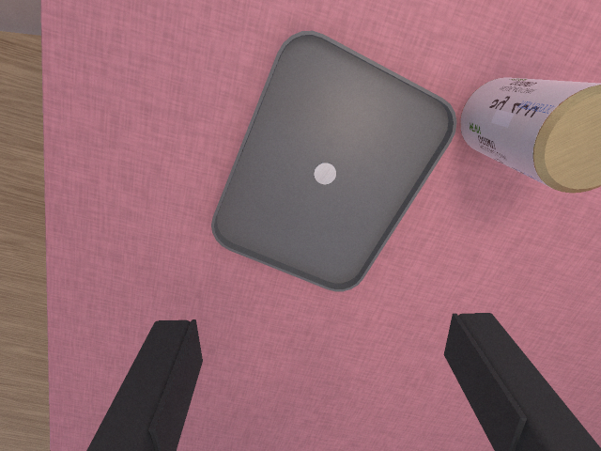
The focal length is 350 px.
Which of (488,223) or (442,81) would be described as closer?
(442,81)

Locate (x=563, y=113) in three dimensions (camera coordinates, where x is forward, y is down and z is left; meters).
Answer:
(0.205, -0.066, -0.154)

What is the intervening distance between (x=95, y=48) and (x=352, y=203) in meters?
0.269

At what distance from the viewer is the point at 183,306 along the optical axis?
1.364 ft

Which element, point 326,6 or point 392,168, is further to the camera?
point 392,168

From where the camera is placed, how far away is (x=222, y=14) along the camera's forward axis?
0.291m

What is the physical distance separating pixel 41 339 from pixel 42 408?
0.472m

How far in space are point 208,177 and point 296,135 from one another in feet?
0.319

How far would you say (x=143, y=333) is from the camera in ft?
1.420

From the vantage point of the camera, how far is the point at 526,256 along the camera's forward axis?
38.4 centimetres

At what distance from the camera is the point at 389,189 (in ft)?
1.147

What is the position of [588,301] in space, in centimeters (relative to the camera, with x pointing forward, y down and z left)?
(40.7, 8.8, -33.3)

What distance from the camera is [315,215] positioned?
36.2 centimetres

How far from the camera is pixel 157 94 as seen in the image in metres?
0.318

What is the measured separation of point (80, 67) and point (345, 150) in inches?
9.72

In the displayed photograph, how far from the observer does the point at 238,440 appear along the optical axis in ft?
1.690

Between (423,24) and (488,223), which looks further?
(488,223)

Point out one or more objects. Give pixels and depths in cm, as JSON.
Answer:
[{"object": "tray", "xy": [340, 130], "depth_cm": 32.6}, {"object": "coin", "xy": [325, 173], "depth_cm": 34.1}, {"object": "can", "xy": [539, 130], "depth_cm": 21.4}]
